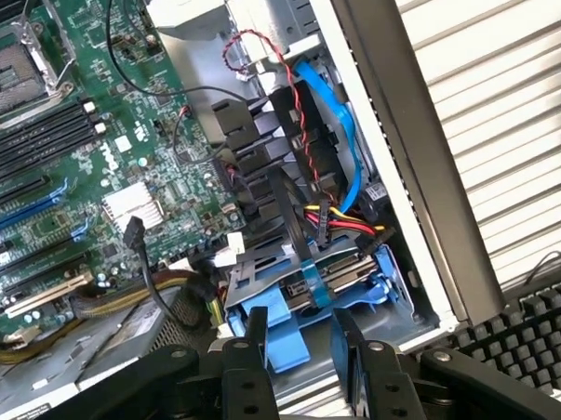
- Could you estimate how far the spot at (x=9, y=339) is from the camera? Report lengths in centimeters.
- The spot at (x=9, y=339) sits about 34.3 cm away.
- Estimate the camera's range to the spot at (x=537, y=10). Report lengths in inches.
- Estimated at 15.1 in.
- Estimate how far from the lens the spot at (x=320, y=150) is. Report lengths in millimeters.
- It's roughly 278 mm from the lens.
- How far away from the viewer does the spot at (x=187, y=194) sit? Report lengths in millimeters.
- 363 mm, roughly.
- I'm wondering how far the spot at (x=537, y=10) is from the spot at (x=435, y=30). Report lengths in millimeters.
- They're about 107 mm apart.
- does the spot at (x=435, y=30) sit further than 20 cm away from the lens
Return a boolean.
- true
